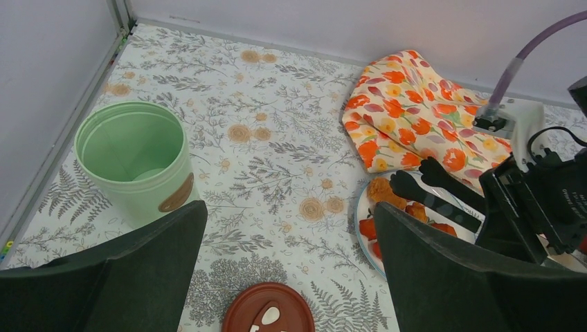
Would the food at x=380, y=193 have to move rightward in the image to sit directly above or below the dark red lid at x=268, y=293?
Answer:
no
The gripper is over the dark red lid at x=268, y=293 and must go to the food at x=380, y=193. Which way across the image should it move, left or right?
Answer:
right
